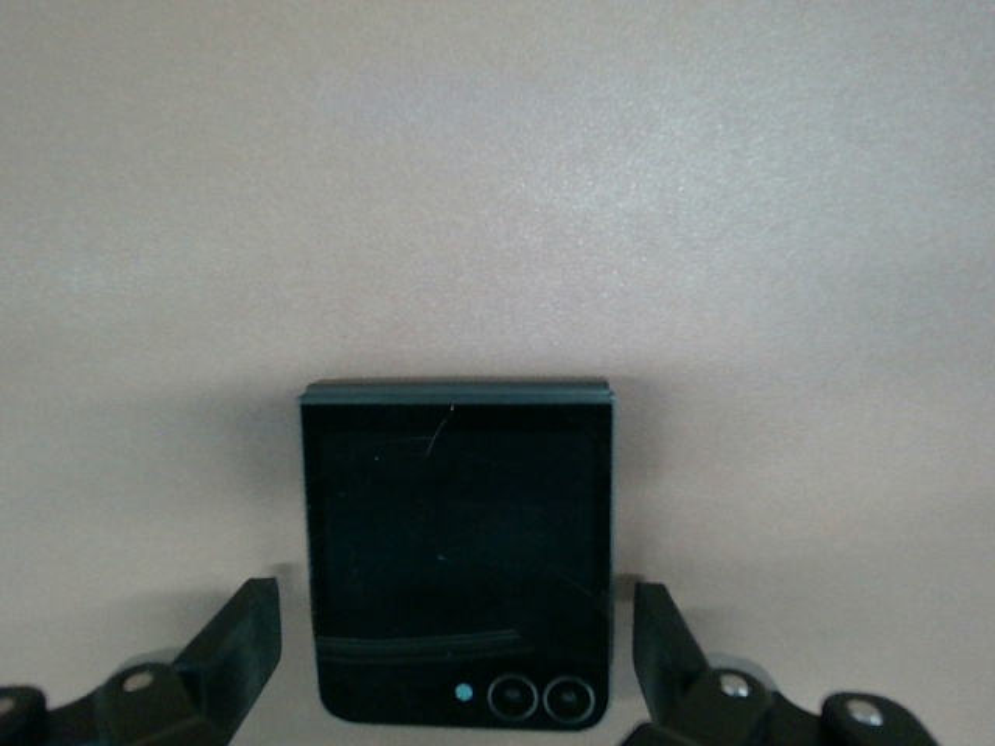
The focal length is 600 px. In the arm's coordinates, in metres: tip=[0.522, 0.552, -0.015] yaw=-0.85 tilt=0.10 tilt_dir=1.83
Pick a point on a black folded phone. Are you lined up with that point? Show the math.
Black folded phone: pixel (457, 544)
Where the gripper would land: (461, 594)
Error right in the image: about 0.002 m
Error up in the image: about 0.022 m
Image right, in the arm's axes = (cos(yaw), sin(yaw)) = (cos(-0.85), sin(-0.85)) = (0.660, -0.751)
Image up, in the arm's axes = (-sin(yaw), cos(yaw)) = (0.751, 0.660)
Move = error right * image right + error up * image up = 0.002 * (0.660, -0.751) + 0.022 * (0.751, 0.660) = (0.018, 0.013) m
New position = tip + move = (0.522, 0.552) + (0.018, 0.013) = (0.540, 0.565) m
Distance to move = sqrt(0.018^2 + 0.013^2) = 0.022 m
Lined up (within 0.02 m)? 0.022 >= 0.02, so no
